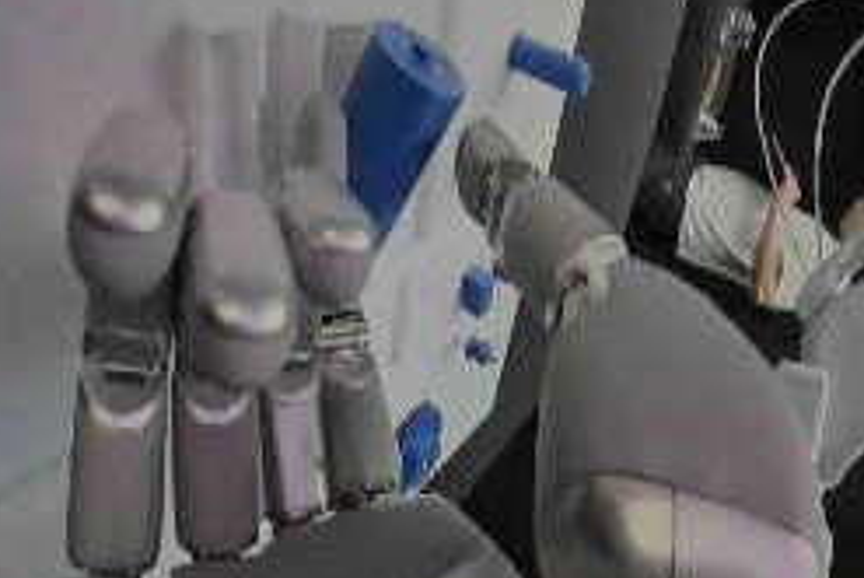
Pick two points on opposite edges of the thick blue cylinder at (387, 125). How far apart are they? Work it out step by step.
True span ~ 3.2 cm
Edges: (340, 102), (434, 149)
Span in pixels = sqrt((434 - 340)**2 + (149 - 102)**2) = 105 px
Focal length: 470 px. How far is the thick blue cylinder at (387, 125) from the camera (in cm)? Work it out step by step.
Depth = focal length * true span / span in pixels = 470 * 3.2 / 105 = 14.3 cm
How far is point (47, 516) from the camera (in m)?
0.119
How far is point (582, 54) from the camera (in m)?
0.322
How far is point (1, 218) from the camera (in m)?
0.089
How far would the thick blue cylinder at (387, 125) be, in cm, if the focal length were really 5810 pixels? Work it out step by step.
Depth = focal length * true span / span in pixels = 5810 * 3.2 / 105 = 177.1 cm
